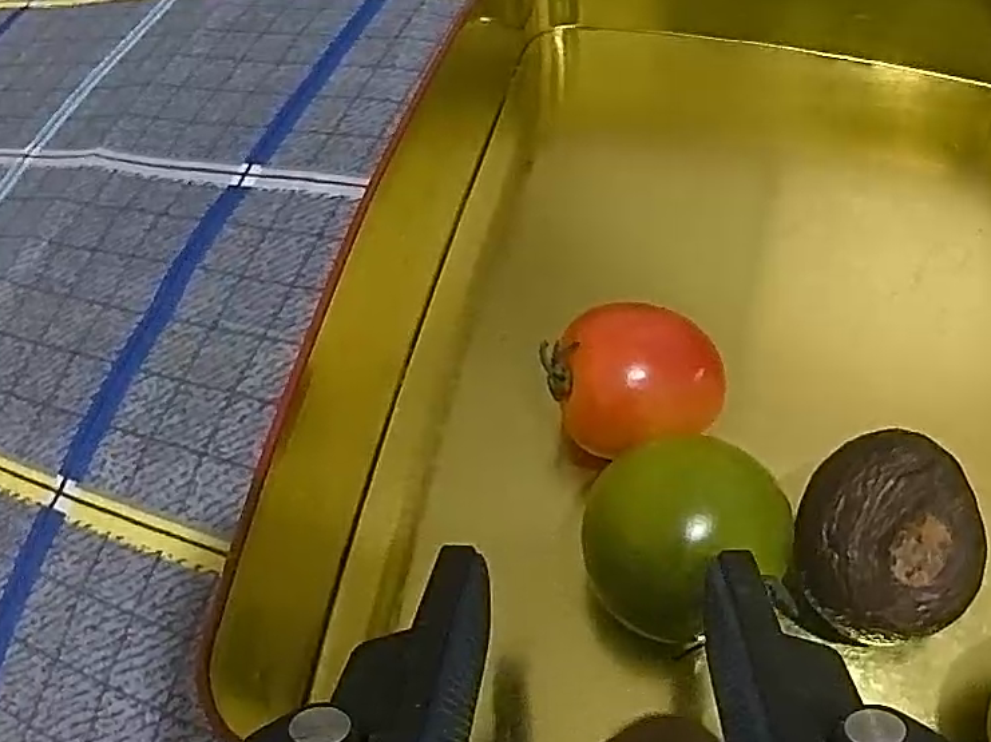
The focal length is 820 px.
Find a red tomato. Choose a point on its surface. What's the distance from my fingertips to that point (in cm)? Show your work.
Where the fingertips would meet: pixel (587, 570), depth ≈ 13.1 cm
Red tomato: pixel (635, 372), depth ≈ 15.2 cm
Ahead = object depth - fingertip depth = 15.2 - 13.1 = 2.1 cm
Right of the fingertips ≈ 0.9 cm
Down from the fingertips ≈ -3.2 cm
Total distance = √(ahead² + right² + down²) = √(2.1² + 0.9² + (-3.2)²) = 3.9 cm
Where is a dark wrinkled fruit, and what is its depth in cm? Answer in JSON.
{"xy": [888, 523], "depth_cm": 13.3}
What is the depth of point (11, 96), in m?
0.264
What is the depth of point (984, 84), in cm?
24.1
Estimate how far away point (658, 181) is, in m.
0.217
